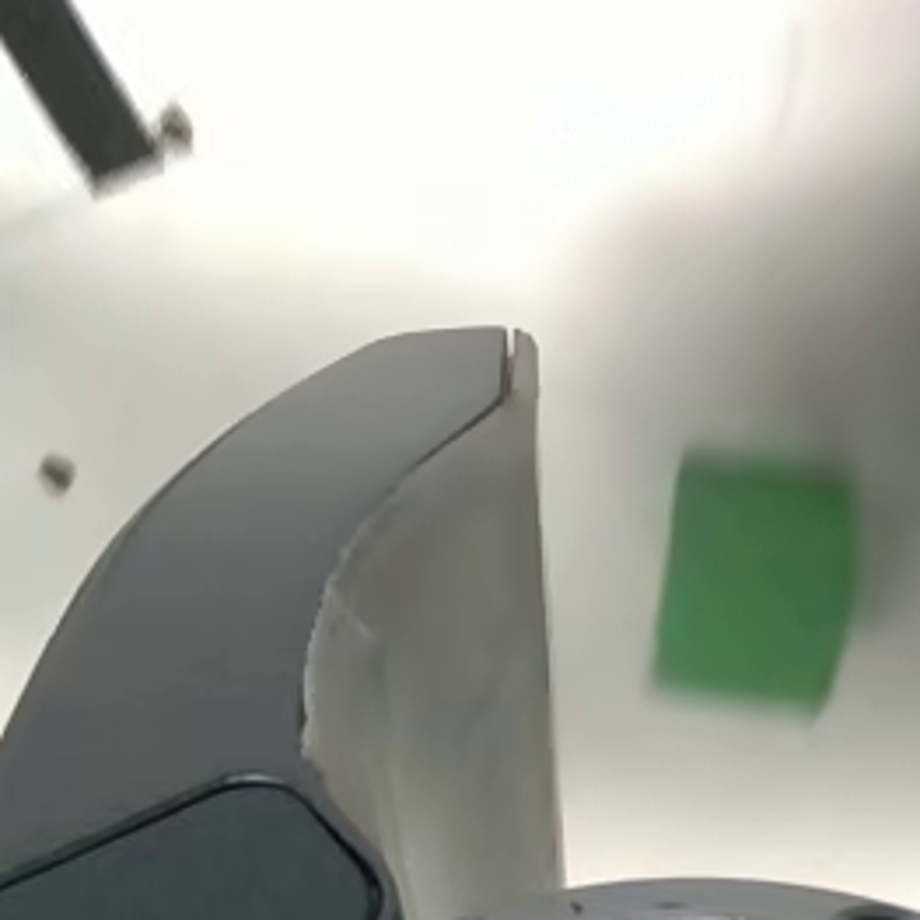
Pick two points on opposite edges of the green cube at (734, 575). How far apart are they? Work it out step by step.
True span: about 4.5 cm
Edges: (667, 566), (854, 593)
Span in the image = sqrt((854 - 667)^2 + (593 - 566)^2) = 189 px
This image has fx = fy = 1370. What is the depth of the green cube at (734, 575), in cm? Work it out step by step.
Distance = focal length * true span / span in the image = 1370 * 4.5 / 189 = 32.6 cm
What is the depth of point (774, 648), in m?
0.336
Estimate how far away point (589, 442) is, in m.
0.316
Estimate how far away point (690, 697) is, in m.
0.353
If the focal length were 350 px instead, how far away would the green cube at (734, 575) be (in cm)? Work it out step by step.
Distance = focal length * true span / span in the image = 350 * 4.5 / 189 = 8.3 cm
